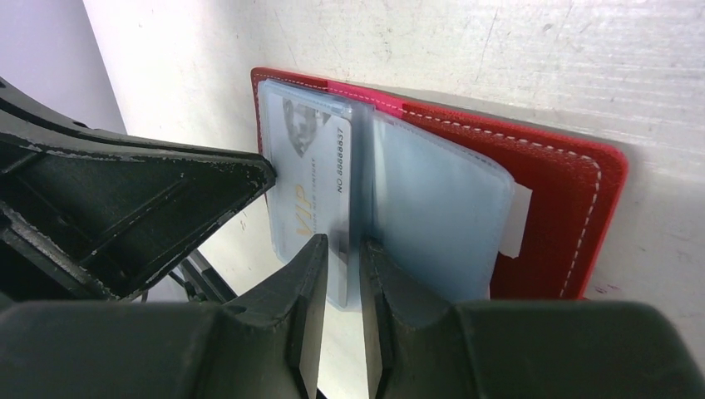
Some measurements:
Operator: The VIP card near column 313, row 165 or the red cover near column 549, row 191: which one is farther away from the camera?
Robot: the VIP card
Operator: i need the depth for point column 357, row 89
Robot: 12.6 centimetres
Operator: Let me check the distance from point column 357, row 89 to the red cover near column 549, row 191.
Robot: 7.0 centimetres
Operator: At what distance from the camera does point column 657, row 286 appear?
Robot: 7.9 centimetres
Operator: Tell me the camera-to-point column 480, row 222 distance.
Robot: 9.7 centimetres
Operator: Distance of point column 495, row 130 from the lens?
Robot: 9.2 centimetres
